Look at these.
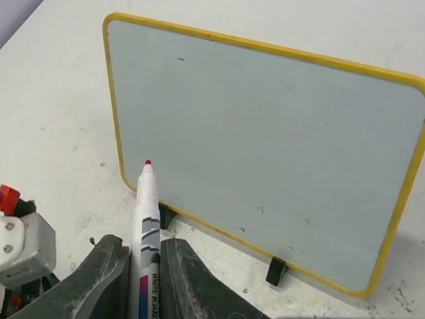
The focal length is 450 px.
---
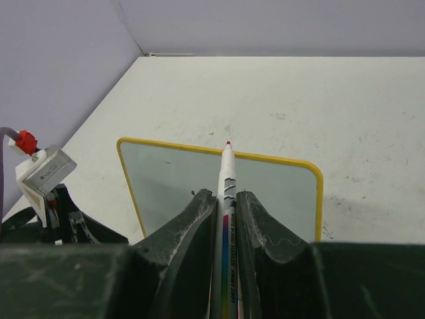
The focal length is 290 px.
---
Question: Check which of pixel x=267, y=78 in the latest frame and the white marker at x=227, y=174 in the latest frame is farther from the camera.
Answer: Pixel x=267, y=78 in the latest frame.

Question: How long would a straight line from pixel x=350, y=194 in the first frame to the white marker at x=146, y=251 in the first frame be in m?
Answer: 0.265 m.

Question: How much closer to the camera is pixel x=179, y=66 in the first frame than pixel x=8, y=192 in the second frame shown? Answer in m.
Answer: 0.369 m.

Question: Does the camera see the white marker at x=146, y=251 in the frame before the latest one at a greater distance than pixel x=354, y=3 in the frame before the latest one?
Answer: Nope.

